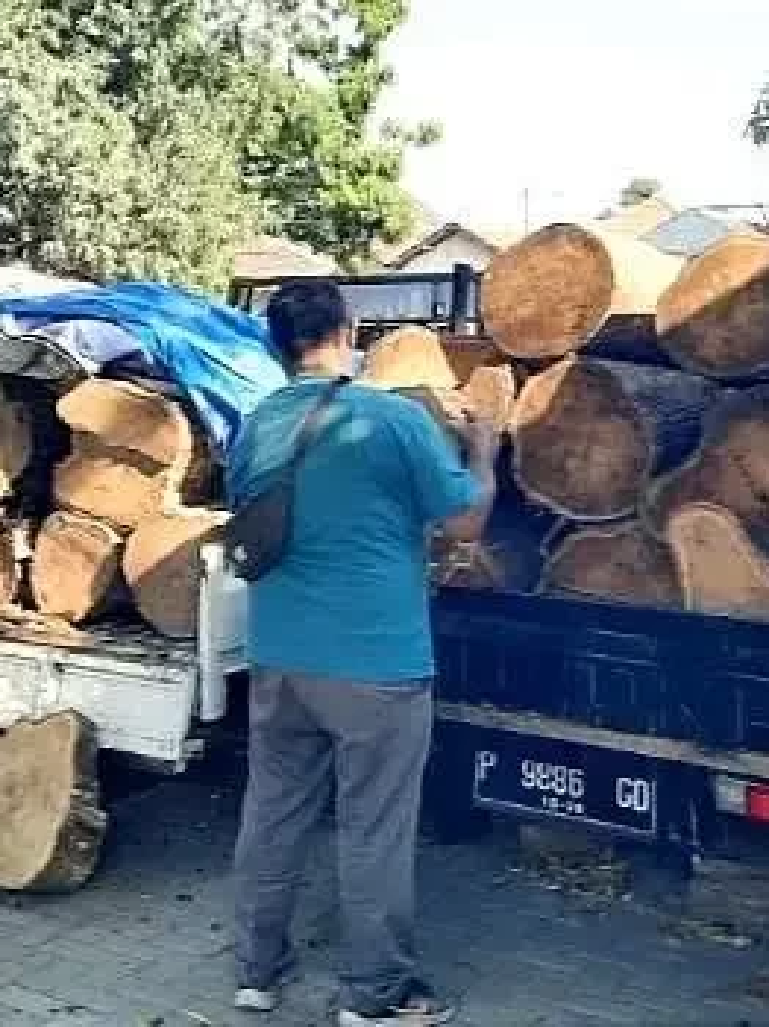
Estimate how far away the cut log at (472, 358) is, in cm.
485.9
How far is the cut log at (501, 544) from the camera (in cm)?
452.7
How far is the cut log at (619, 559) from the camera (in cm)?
435.2
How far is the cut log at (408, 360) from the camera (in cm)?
487.5
